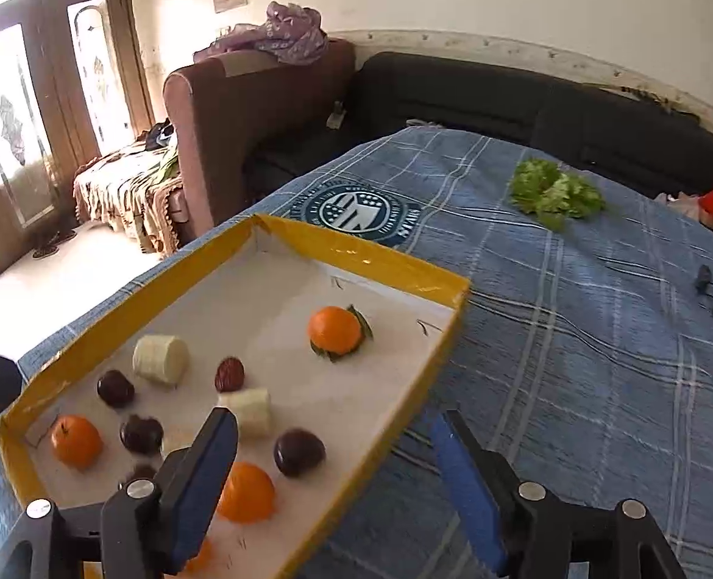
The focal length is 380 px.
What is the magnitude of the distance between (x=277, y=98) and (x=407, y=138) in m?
0.971

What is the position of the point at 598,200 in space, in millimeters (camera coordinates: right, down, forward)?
(339, -130, 436)

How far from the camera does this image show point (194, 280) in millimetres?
328

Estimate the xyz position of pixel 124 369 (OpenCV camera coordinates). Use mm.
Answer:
(-187, 62, 255)

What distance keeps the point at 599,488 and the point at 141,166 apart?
90.66 inches

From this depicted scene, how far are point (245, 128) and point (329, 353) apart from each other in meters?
1.301

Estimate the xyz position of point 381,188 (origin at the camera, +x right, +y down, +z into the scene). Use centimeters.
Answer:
(3.4, -13.6, 49.1)

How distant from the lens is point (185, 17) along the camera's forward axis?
2.033 m

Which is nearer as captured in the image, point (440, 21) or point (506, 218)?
point (506, 218)

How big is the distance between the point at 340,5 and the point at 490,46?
0.823 m

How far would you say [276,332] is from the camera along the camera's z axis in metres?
0.295

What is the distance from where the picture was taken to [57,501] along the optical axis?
161 mm

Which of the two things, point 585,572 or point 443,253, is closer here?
point 585,572

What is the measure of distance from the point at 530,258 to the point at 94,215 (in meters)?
2.611

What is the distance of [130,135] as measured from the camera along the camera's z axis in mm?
2660

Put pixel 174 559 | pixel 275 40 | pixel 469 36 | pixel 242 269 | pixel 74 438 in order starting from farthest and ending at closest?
1. pixel 469 36
2. pixel 275 40
3. pixel 242 269
4. pixel 74 438
5. pixel 174 559

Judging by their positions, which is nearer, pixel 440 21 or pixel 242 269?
pixel 242 269

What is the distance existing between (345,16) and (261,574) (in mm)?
2162

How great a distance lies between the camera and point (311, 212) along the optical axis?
443 mm

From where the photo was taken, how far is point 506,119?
1.299 m

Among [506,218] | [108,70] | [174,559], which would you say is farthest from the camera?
[108,70]

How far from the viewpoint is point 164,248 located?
168.7 centimetres

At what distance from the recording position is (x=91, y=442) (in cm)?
18.9
